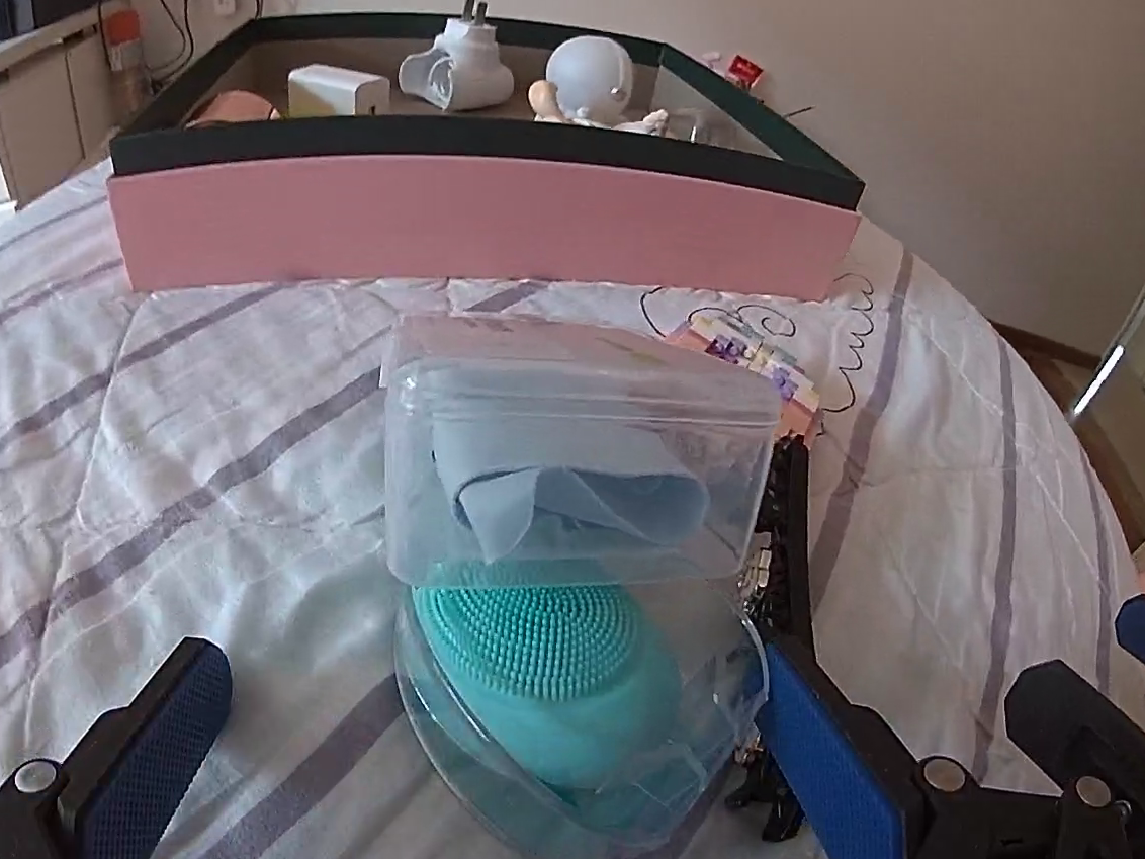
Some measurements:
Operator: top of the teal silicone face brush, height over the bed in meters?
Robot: 0.025
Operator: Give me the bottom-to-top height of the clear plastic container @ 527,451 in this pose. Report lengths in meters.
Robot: 0.061
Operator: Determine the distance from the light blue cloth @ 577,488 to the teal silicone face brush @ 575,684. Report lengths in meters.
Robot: 0.031
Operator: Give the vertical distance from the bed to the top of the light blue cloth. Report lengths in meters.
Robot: 0.054
